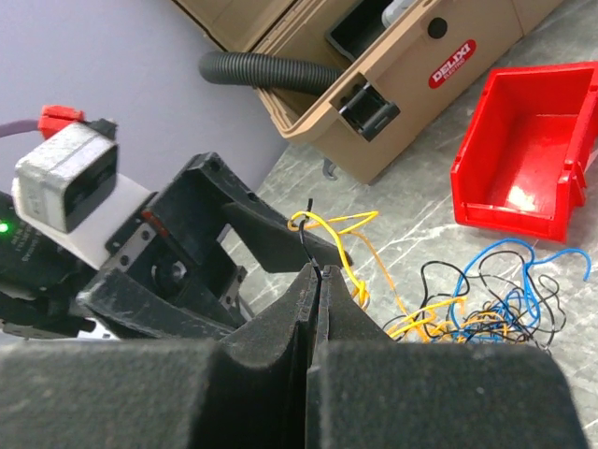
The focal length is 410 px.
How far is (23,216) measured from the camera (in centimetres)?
21.8

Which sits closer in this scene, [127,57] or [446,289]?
[446,289]

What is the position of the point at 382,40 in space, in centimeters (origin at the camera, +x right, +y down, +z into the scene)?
(9.6, -21.0, 45.5)

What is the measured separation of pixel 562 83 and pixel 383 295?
319mm

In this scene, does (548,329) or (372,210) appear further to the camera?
(372,210)

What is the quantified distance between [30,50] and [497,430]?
28.18 inches

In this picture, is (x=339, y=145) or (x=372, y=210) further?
(x=372, y=210)

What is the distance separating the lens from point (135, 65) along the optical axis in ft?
2.126

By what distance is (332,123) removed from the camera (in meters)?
0.483

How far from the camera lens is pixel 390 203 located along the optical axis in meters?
0.576

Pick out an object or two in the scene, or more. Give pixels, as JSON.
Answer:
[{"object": "orange-yellow strand", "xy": [341, 248]}, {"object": "black strand", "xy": [304, 246]}]

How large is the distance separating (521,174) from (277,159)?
0.498m

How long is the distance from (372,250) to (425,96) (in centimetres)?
22.0

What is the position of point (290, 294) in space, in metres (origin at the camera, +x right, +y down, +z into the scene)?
(-0.002, 0.019, 0.110)

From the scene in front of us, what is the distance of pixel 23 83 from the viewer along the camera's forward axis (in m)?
0.592

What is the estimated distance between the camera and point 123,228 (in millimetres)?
238

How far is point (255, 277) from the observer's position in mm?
706

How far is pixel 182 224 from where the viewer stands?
0.262 meters
